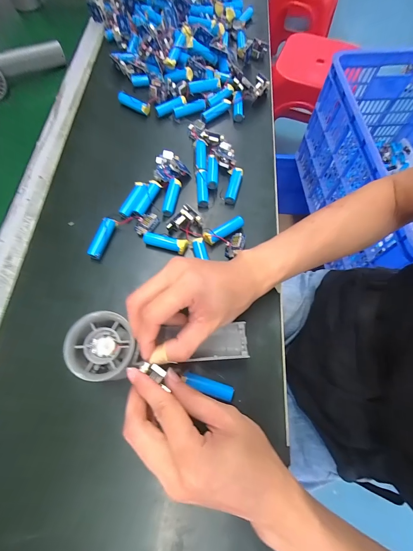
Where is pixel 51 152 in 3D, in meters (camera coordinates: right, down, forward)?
(-0.218, -0.173, 0.364)

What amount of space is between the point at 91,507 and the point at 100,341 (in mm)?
145

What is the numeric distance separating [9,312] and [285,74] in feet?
3.419

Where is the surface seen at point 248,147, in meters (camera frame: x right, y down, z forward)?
(0.060, -0.183, 0.369)

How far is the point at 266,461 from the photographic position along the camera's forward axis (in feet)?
0.611

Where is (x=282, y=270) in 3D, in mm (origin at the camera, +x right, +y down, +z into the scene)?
(76, -5, 259)

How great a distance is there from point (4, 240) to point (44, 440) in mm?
229

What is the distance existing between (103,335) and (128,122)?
33.7 cm

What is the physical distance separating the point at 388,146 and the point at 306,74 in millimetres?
374

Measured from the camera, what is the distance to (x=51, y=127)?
38.3 centimetres

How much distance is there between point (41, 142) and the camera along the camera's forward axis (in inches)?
14.70

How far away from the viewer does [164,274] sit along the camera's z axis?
215 mm

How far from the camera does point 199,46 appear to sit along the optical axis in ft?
1.303

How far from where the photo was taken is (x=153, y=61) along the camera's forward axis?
412 millimetres

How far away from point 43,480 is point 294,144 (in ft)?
5.381

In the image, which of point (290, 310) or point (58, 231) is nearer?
point (58, 231)

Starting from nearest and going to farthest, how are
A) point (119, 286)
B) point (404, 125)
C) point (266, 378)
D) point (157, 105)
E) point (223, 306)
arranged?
point (223, 306)
point (266, 378)
point (119, 286)
point (157, 105)
point (404, 125)

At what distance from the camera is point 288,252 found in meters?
0.268

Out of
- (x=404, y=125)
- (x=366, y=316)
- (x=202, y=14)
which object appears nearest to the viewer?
(x=366, y=316)

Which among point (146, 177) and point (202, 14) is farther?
point (202, 14)

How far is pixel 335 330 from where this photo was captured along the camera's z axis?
0.391 m

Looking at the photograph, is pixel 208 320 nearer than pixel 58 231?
Yes

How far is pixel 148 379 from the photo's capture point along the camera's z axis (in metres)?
0.204
